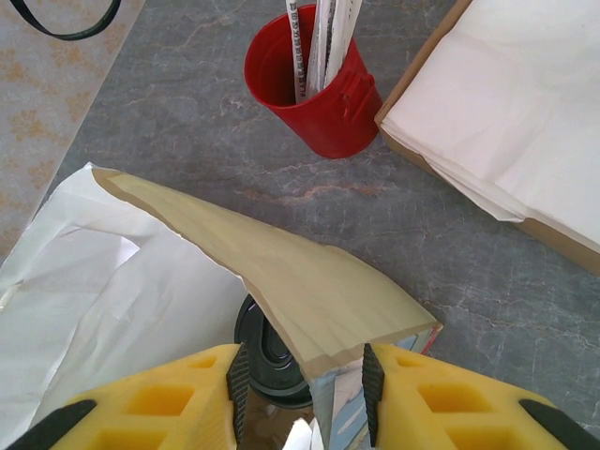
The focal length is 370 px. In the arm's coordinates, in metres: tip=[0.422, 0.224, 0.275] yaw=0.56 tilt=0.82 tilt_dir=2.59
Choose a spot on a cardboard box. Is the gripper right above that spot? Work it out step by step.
Cardboard box: at (582, 255)
Where the gripper would land: (429, 333)
Gap right in the image ≈ 0.111 m
Gap up in the image ≈ 0.054 m
Image right, in the arm's axes = (cos(yaw), sin(yaw)) = (cos(0.56), sin(0.56)) = (0.847, 0.531)
Image up, in the arm's axes = (-sin(yaw), cos(yaw)) = (-0.531, 0.847)
Move = gap right * image right + gap up * image up = 0.111 * (0.847, 0.531) + 0.054 * (-0.531, 0.847) = (0.065, 0.105) m
Target = tip + move = (0.422, 0.224) + (0.065, 0.105) = (0.487, 0.329) m
Distance to move = sqrt(0.065^2 + 0.105^2) = 0.123 m
Lined up (within 0.02 m)? 0.123 >= 0.02, so no
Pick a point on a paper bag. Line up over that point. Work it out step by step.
Paper bag: at (129, 276)
Where the gripper would land: (429, 333)
Gap right in the image ≈ -0.126 m
Gap up in the image ≈ 0.033 m
Image right, in the arm's axes = (cos(yaw), sin(yaw)) = (cos(0.56), sin(0.56)) = (0.847, 0.531)
Image up, in the arm's axes = (-sin(yaw), cos(yaw)) = (-0.531, 0.847)
Move = gap right * image right + gap up * image up = -0.126 * (0.847, 0.531) + 0.033 * (-0.531, 0.847) = (-0.124, -0.039) m
Target = tip + move = (0.422, 0.224) + (-0.124, -0.039) = (0.298, 0.185) m
Distance to move = sqrt((-0.124)^2 + (-0.039)^2) = 0.130 m
Lined up to begin with (within 0.02 m)? 0.130 >= 0.02, so no
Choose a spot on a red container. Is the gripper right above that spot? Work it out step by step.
Red container: at (334, 122)
Where the gripper would land: (429, 333)
Gap right in the image ≈ -0.055 m
Gap up in the image ≈ 0.175 m
Image right, in the arm's axes = (cos(yaw), sin(yaw)) = (cos(0.56), sin(0.56)) = (0.847, 0.531)
Image up, in the arm's axes = (-sin(yaw), cos(yaw)) = (-0.531, 0.847)
Move = gap right * image right + gap up * image up = -0.055 * (0.847, 0.531) + 0.175 * (-0.531, 0.847) = (-0.140, 0.119) m
Target = tip + move = (0.422, 0.224) + (-0.140, 0.119) = (0.282, 0.343) m
Distance to move = sqrt((-0.140)^2 + 0.119^2) = 0.184 m
Lined up (within 0.02 m)? 0.184 >= 0.02, so no
